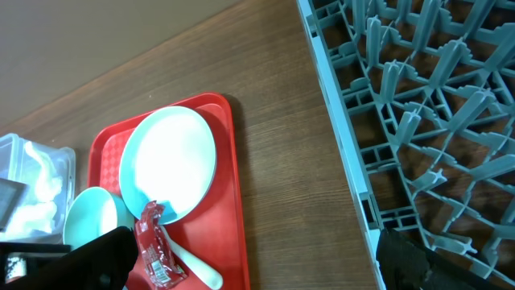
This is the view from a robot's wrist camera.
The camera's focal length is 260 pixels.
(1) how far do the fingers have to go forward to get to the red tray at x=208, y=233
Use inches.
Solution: 8.2 in.
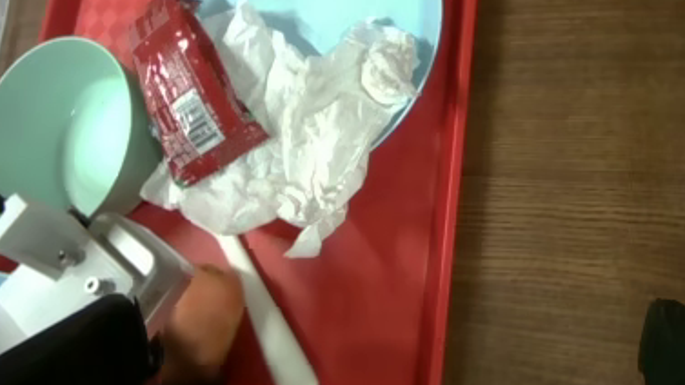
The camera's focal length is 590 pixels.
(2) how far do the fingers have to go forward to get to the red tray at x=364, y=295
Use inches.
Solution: 6.4 in.
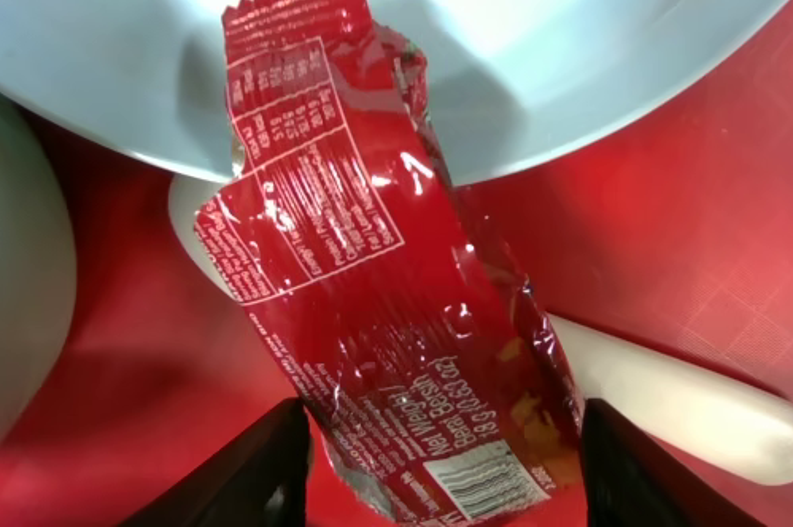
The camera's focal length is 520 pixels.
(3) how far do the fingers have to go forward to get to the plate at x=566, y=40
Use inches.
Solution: 1.4 in.
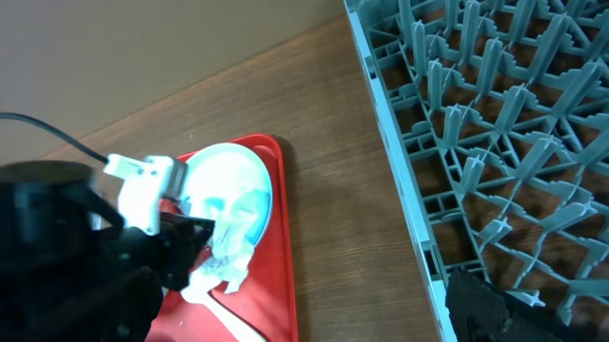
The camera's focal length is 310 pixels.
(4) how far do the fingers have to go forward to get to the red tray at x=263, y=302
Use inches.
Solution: 7.8 in.
